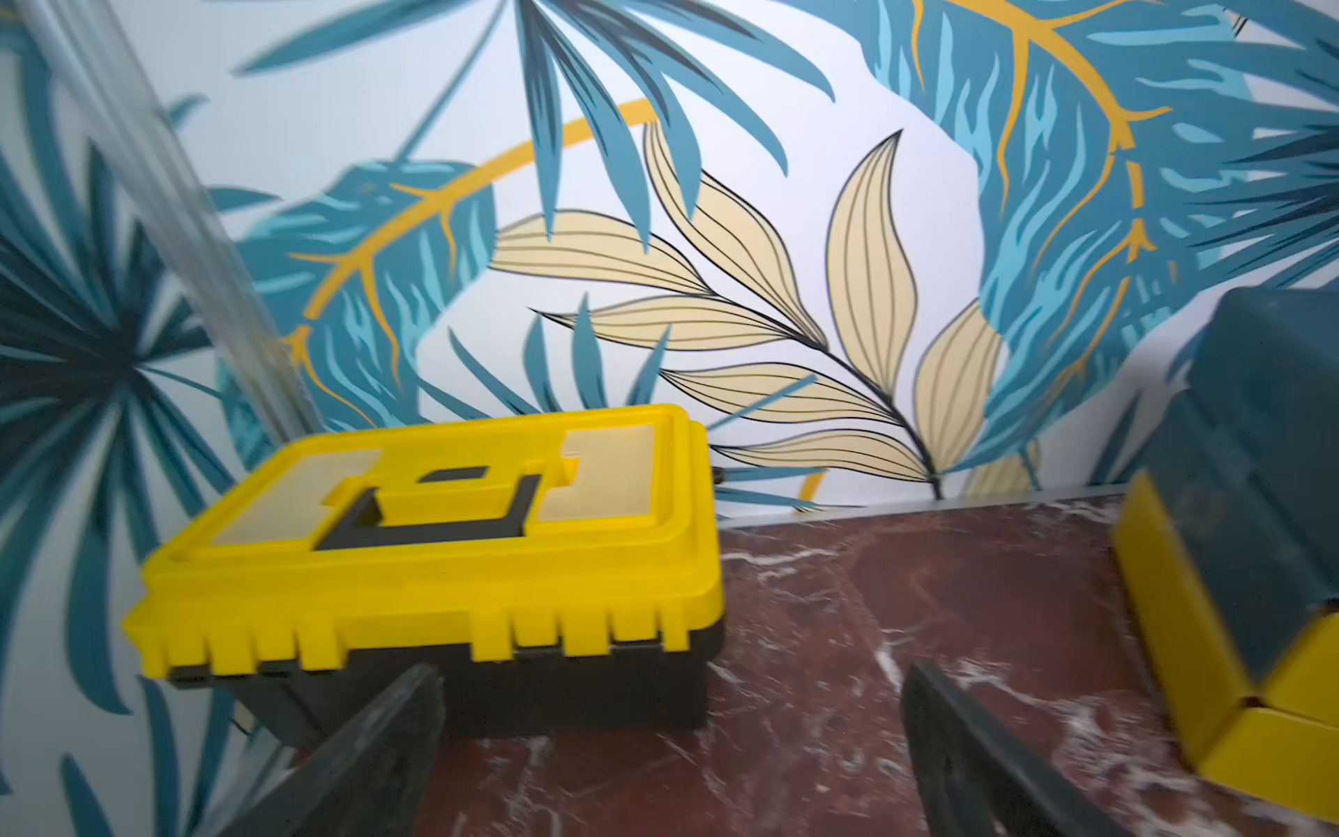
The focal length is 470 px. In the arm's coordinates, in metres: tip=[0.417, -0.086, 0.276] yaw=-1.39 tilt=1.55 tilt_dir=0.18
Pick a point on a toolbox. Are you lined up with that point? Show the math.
Toolbox: pixel (434, 564)
Spot straight below the gripper: below the image
Error right in the image ≈ -0.135 m
Error up in the image ≈ 0.130 m
Image right, in the arm's axes = (cos(yaw), sin(yaw)) = (cos(-1.39), sin(-1.39)) = (0.180, -0.984)
Image up, in the arm's axes = (-sin(yaw), cos(yaw)) = (0.984, 0.180)
Move = error right × image right + error up × image up = -0.135 × (0.180, -0.984) + 0.130 × (0.984, 0.180) = (0.104, 0.156) m
Target = tip + move = (0.417, -0.086) + (0.104, 0.156) = (0.521, 0.070) m
Distance to move = √(0.104² + 0.156²) = 0.187 m
Lined up (within 0.02 m)? 0.187 ≥ 0.02, so no
